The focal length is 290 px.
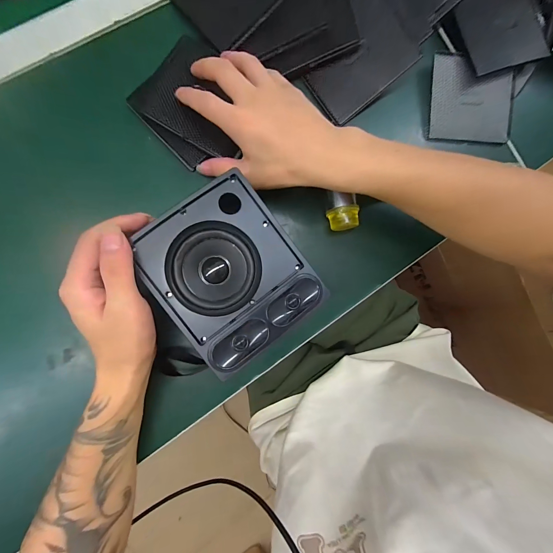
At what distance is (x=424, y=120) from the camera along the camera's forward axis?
357mm

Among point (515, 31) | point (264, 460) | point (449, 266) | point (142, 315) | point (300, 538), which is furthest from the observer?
point (449, 266)

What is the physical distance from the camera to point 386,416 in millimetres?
360

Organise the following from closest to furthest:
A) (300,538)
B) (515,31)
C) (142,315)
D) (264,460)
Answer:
(142,315) < (300,538) < (515,31) < (264,460)

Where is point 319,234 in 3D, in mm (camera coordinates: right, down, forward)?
(50, -49, 337)

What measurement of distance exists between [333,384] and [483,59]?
45.2cm

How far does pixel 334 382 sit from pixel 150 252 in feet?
1.027

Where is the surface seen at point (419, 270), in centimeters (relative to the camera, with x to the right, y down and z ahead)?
(38.8, -1.8, 78.9)

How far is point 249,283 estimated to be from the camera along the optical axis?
0.254m

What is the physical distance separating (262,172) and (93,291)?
17.1cm

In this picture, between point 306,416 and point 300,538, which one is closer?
point 300,538

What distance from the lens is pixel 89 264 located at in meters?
0.215

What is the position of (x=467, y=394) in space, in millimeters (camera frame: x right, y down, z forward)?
(203, 126, 308)

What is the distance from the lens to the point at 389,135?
1.288ft

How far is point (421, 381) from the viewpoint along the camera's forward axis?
36.3 centimetres

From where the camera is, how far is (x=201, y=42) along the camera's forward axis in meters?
0.303

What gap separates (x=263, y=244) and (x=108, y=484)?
244 mm

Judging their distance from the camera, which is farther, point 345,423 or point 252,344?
point 345,423

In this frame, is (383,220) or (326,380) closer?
(383,220)

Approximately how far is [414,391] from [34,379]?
0.622 m

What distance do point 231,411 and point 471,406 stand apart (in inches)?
32.69

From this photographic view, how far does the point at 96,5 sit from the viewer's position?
12.15 inches

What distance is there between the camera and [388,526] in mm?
247
